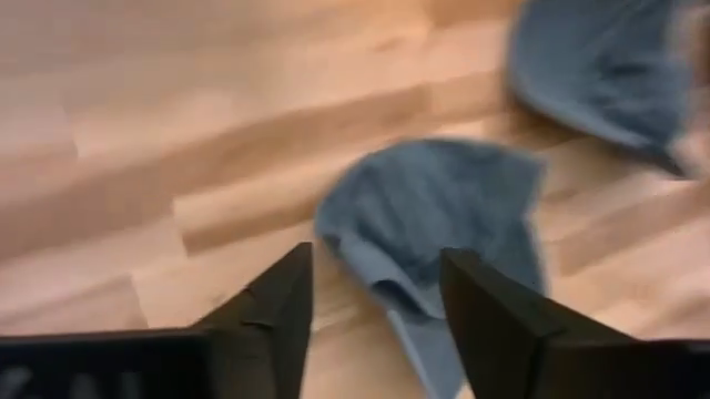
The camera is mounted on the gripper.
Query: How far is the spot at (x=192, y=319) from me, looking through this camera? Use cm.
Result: roughly 28.1 centimetres
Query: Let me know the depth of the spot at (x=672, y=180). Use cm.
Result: roughly 47.1 centimetres
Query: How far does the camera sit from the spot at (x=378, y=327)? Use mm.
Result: roughly 332 millimetres
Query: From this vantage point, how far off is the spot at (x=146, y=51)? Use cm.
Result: roughly 27.3 centimetres
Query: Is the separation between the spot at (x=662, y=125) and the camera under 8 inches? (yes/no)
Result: no
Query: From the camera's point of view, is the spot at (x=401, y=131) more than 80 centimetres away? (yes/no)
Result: no
